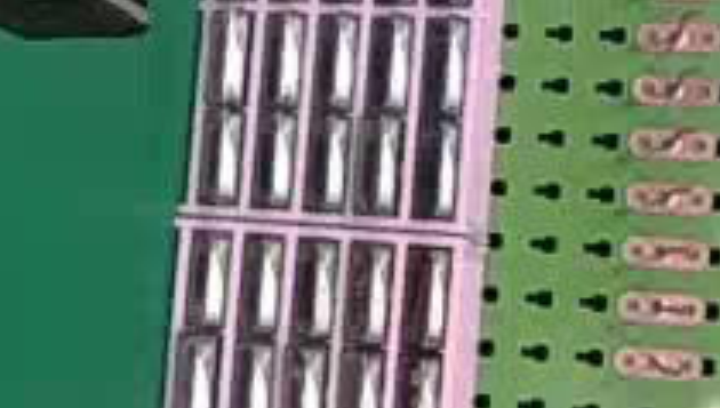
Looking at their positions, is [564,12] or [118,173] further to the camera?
[564,12]

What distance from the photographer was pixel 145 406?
57.0 centimetres

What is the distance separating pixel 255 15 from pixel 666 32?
14.32 inches

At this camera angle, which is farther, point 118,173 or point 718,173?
point 718,173

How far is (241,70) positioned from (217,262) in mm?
147

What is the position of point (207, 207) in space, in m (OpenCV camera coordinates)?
(-0.113, 0.004, 0.593)

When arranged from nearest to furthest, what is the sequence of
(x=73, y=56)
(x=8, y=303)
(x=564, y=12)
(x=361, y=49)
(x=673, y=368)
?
(x=8, y=303)
(x=73, y=56)
(x=361, y=49)
(x=673, y=368)
(x=564, y=12)

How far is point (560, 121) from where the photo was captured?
674mm

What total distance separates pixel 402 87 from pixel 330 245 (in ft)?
0.420

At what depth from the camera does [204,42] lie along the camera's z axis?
0.606 meters

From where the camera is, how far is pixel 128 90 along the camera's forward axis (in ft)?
1.747

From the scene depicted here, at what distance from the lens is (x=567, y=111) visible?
2.209ft

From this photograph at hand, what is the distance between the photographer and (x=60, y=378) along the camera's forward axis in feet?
1.576

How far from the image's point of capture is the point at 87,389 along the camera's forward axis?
50.4cm

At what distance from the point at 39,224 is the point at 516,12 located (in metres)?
0.451

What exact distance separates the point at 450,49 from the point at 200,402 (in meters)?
0.322

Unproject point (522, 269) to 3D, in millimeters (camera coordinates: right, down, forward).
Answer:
(151, 60, 669)

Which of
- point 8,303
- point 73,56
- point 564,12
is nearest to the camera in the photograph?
point 8,303

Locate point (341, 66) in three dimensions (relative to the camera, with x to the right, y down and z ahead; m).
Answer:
(-0.011, -0.102, 0.571)

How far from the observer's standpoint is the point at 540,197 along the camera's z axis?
67.2 centimetres

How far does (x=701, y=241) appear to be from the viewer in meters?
0.628

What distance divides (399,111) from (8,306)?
0.281 metres
